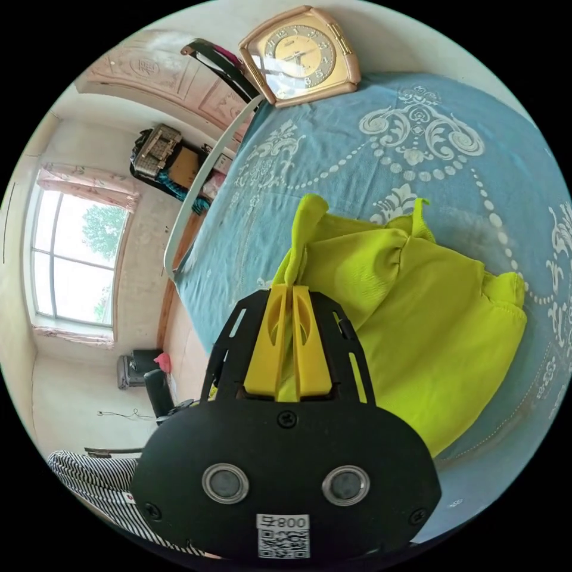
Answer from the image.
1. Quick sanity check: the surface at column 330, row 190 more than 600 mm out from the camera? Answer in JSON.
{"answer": false}
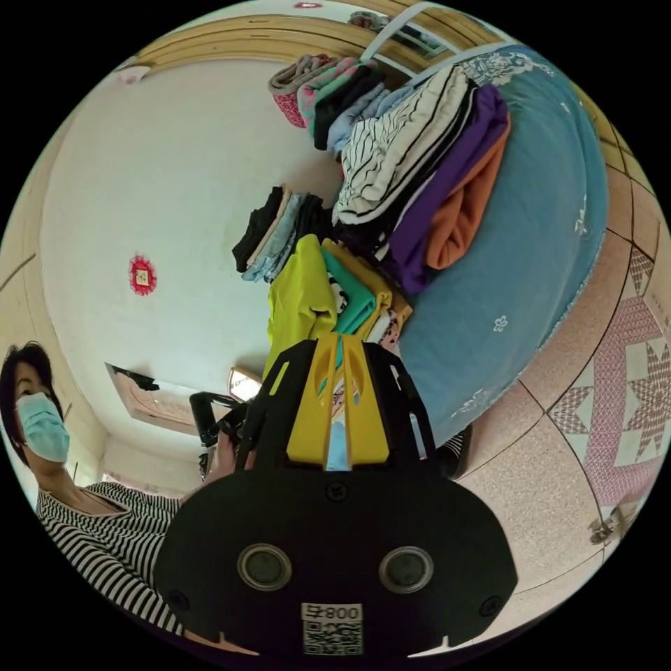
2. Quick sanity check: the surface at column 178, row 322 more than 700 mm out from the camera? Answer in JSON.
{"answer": true}
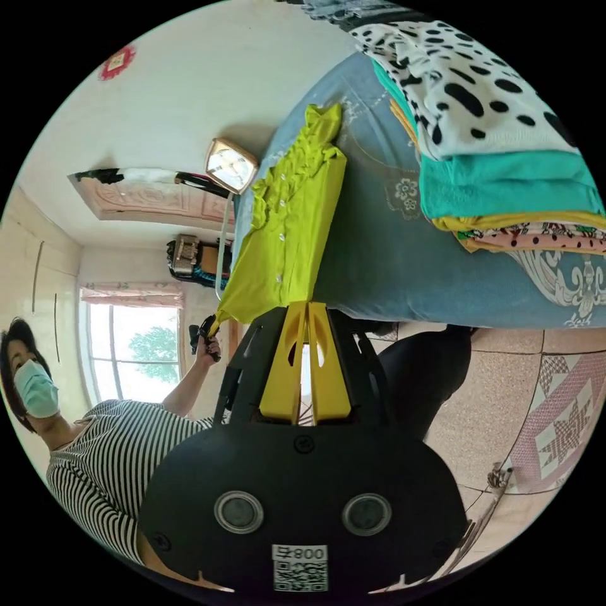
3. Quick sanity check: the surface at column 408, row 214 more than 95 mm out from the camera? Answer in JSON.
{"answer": true}
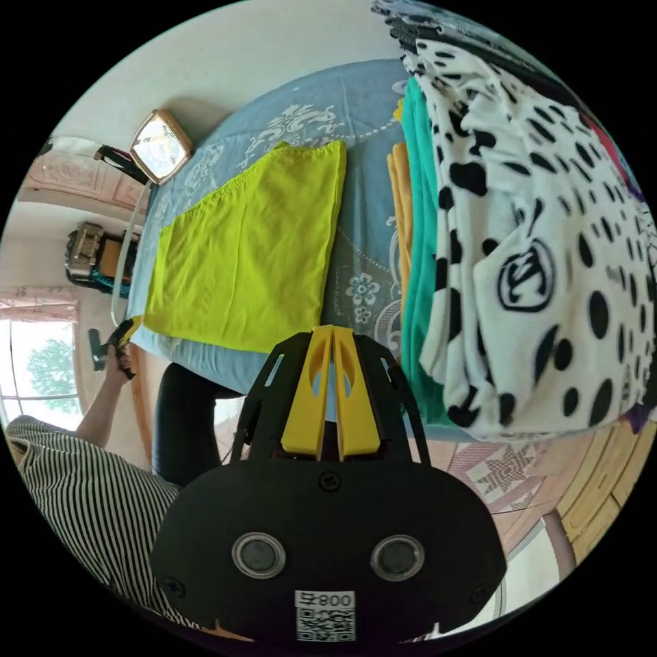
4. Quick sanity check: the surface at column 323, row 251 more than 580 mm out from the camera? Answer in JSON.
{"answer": false}
